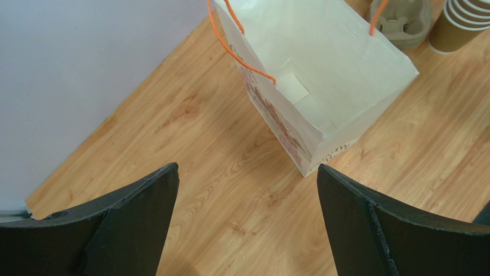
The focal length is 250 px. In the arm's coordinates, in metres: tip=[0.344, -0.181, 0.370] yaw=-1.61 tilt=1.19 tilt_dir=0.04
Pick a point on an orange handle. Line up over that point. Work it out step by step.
Orange handle: at (257, 71)
Going straight down, the gripper lands at: (285, 205)
Error right in the picture ≈ -0.009 m
Error up in the picture ≈ 0.131 m
Picture right, in the arm's axes = (cos(yaw), sin(yaw)) = (cos(-1.61), sin(-1.61)) = (-0.039, -0.999)
Picture up, in the arm's axes = (-sin(yaw), cos(yaw)) = (0.999, -0.039)
Move = error right · picture right + error up · picture up = -0.009 · (-0.039, -0.999) + 0.131 · (0.999, -0.039) = (0.131, 0.004) m
Target = tip + move = (0.344, -0.181) + (0.131, 0.004) = (0.475, -0.177) m
Distance to move = √(0.131² + 0.004²) = 0.131 m
Already lined up (within 0.02 m)? 0.131 ≥ 0.02, so no
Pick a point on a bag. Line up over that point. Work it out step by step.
Bag: at (327, 74)
Going straight down, the gripper lands at: (285, 205)
Error right in the picture ≈ 0.083 m
Error up in the picture ≈ 0.192 m
Picture right, in the arm's axes = (cos(yaw), sin(yaw)) = (cos(-1.61), sin(-1.61)) = (-0.039, -0.999)
Picture up, in the arm's axes = (-sin(yaw), cos(yaw)) = (0.999, -0.039)
Move = error right · picture right + error up · picture up = 0.083 · (-0.039, -0.999) + 0.192 · (0.999, -0.039) = (0.189, -0.090) m
Target = tip + move = (0.344, -0.181) + (0.189, -0.090) = (0.533, -0.271) m
Distance to move = √(0.189² + (-0.090)²) = 0.209 m
Already lined up (within 0.02 m)? 0.209 ≥ 0.02, so no
